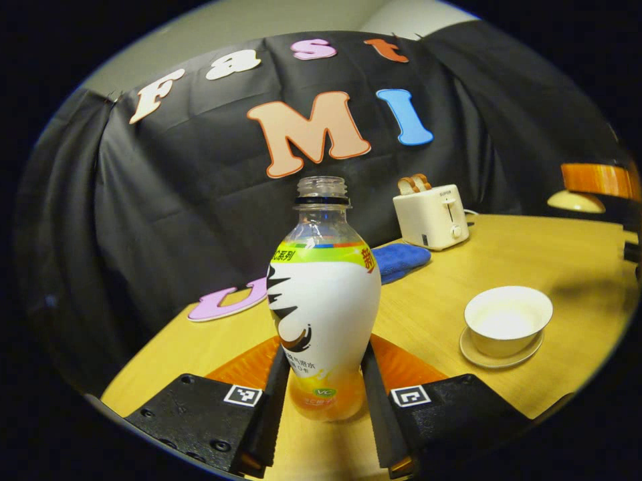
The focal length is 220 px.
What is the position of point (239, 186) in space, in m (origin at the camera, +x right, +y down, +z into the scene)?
(-0.276, -0.208, 0.663)

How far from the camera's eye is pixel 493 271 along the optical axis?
287mm

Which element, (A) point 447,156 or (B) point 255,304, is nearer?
(B) point 255,304

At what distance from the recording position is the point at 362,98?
2.177 feet

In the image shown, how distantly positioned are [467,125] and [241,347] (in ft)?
4.099

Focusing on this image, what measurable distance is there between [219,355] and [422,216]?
0.555m

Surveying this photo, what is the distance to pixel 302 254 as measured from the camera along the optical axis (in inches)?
3.74

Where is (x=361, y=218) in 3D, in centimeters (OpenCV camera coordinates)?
(13.6, -8.6, 70.9)

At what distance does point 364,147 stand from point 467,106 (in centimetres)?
68.1

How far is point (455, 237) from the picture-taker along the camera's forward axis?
456 millimetres

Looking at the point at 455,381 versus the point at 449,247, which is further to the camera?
the point at 449,247

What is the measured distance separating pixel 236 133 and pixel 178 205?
34.8 centimetres

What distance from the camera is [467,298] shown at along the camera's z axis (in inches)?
9.81

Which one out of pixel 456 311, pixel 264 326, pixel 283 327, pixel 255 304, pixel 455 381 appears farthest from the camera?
pixel 255 304

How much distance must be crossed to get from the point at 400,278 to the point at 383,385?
35.3cm

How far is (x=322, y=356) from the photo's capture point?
0.303ft

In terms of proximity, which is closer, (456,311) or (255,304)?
(456,311)

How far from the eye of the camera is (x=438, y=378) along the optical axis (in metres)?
0.071

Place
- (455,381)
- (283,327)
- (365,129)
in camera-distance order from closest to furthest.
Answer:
(455,381) → (283,327) → (365,129)

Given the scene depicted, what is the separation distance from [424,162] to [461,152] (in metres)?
0.256

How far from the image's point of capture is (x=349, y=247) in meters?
0.097

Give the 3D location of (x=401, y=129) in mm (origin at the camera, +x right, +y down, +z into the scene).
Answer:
(309, -491, 688)

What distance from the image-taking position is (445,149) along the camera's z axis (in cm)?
72.3
